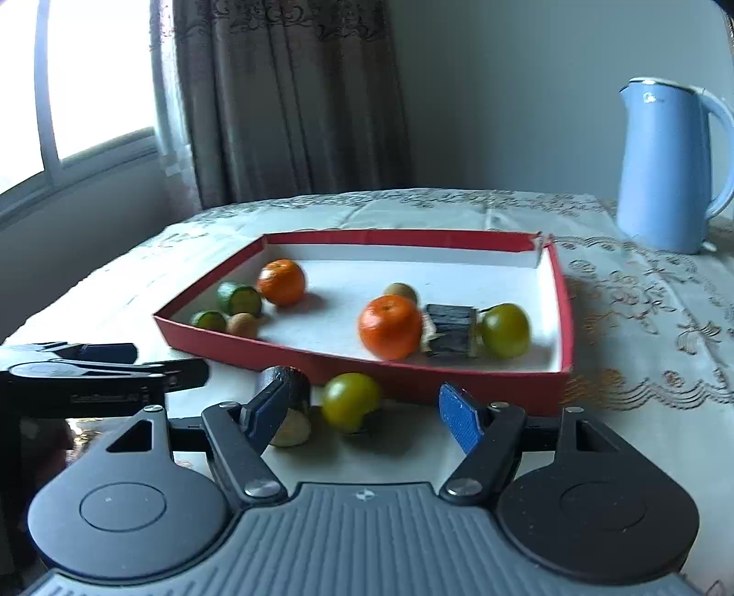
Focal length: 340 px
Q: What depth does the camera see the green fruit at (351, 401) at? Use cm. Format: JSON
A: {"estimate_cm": 16.5}
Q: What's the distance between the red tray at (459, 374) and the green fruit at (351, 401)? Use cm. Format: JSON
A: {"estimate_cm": 5.5}
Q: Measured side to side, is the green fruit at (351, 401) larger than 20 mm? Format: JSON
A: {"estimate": true}
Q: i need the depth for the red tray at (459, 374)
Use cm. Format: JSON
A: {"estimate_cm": 16.2}
